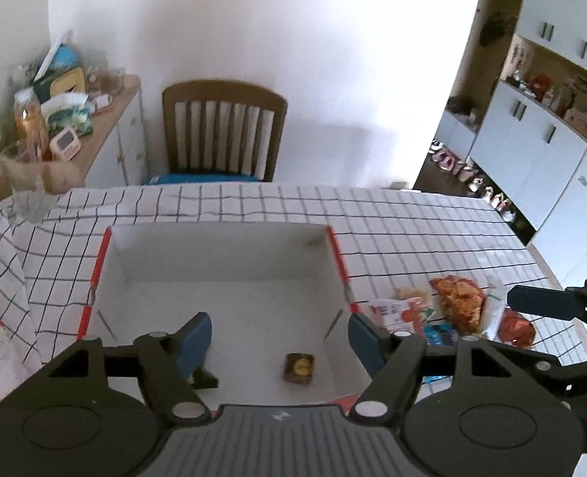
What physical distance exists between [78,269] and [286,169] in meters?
0.998

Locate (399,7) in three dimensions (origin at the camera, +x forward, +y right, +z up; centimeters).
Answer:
(84.7, 39.1, 83.0)

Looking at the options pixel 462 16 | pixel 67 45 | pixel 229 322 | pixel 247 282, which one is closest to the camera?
pixel 229 322

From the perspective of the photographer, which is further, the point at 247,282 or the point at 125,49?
the point at 125,49

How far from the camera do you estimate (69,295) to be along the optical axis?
0.343 metres

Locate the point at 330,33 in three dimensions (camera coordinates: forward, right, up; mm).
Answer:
(903, 134, 706)

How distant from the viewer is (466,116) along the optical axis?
2378mm

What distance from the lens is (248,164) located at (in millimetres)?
1128

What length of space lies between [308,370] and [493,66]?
3.175 m

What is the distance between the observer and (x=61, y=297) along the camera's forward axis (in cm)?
33.7

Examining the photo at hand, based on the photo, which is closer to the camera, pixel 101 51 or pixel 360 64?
pixel 101 51

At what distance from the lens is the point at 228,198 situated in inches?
21.25

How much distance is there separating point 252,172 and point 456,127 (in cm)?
225.8

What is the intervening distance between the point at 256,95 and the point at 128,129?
0.425 m

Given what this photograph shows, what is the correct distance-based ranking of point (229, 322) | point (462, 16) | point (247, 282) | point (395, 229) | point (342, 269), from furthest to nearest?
point (462, 16) → point (395, 229) → point (247, 282) → point (229, 322) → point (342, 269)

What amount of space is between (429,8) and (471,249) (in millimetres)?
939

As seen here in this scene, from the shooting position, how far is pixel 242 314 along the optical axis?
0.380 m

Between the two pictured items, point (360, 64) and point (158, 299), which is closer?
point (158, 299)

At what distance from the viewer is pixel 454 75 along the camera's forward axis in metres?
1.072

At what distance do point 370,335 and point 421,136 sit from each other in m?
1.392

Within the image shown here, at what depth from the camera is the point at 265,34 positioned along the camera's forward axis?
871 mm

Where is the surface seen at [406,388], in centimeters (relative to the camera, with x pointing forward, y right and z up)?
(6.6, 2.8, -3.6)

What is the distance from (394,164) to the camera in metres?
1.375
